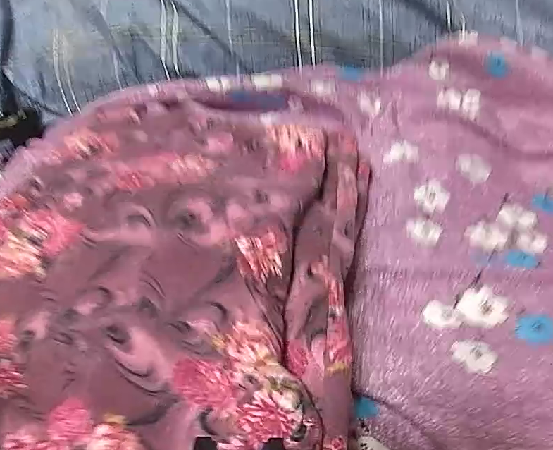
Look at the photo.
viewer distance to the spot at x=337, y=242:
8 in
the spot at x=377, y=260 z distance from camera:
9 in
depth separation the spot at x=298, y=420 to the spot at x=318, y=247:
2 in
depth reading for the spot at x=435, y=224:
10 in
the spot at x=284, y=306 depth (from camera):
6 in
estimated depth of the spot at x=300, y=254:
7 in
